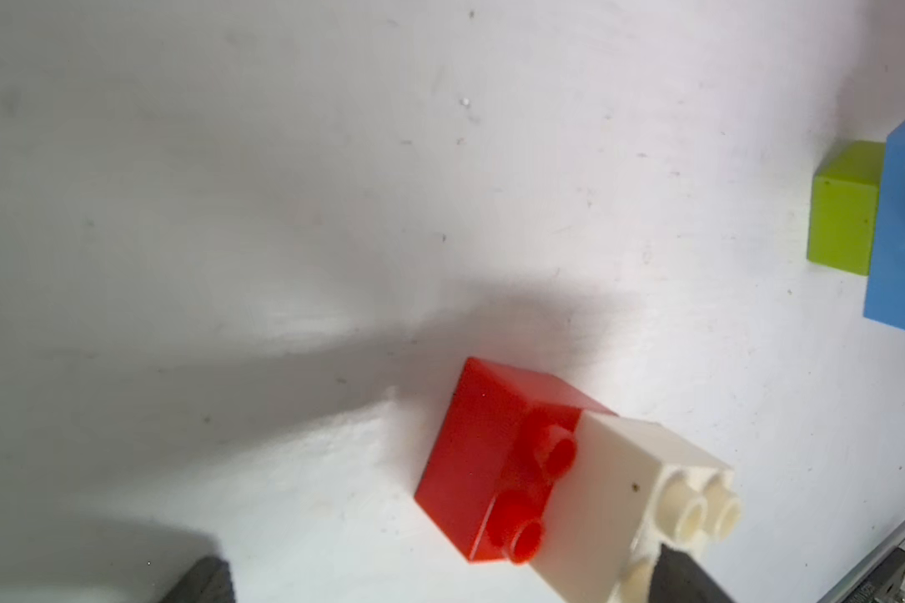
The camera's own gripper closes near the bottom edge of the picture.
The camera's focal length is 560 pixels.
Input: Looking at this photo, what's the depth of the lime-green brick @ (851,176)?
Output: Roughly 17.8 cm from the viewpoint.
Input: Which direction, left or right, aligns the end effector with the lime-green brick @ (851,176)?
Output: Right, judging by the image.
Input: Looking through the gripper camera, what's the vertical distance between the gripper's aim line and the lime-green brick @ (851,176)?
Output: Move 3.1 cm up.
